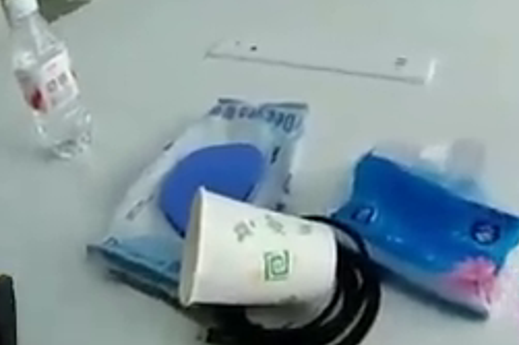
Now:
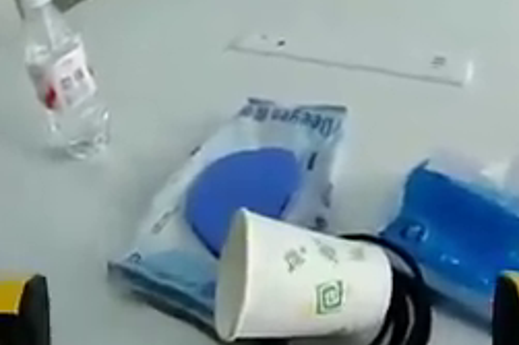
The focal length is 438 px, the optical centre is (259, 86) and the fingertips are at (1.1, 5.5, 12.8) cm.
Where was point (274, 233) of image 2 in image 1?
[226, 209]
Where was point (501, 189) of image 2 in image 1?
[442, 171]
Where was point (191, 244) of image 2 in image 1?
[162, 229]
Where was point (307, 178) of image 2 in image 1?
[270, 170]
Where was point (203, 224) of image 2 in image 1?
[174, 210]
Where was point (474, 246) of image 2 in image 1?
[419, 226]
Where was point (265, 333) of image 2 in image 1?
[219, 299]
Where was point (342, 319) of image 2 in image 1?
[290, 286]
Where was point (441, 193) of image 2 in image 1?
[387, 177]
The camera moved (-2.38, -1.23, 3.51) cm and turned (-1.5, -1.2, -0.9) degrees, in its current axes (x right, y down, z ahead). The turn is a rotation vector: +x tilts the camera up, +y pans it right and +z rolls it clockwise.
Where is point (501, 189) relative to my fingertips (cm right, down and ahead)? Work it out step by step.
In image 1: (442, 171)
Lens distortion: too large to triangulate
Depth by eye ≈ 25.2 cm
Right of the camera ≈ 15.9 cm
Down from the camera ≈ 6.8 cm
From the fingertips = (right, down, depth) − fingertips = (15.9, 6.8, 25.2) − (1.1, 5.5, 12.8) = (14.8, 1.3, 12.4) cm
Would the fingertips close on that exact spot? no
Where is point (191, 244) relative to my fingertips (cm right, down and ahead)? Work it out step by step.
In image 1: (162, 229)
Lens distortion: small
Corrected for the turn = (162, 229) rotated by (1.5, 1.2, 0.9) degrees = (170, 214)
Shift in y = 214 − 244 = -30 px
Pixels from centre = 214 − 86 = 128 px
Depth = (focal length × move down − pixels from centre × move ahead) ÷ shift = (438 × (-1.23) − 128 × 3.51) ÷ (-30) = (-538.74 − 449.28) ÷ (-30) = -988.02 ÷ (-30) = 32.9 cm
Right of the camera ≈ -5.4 cm
Down from the camera ≈ 12.6 cm
From the fingertips = (right, down, depth) − fingertips = (-5.4, 12.6, 32.9) − (1.1, 5.5, 12.8) = (-6.5, 7.1, 20.1) cm
Would the fingertips close on that exact spot? no
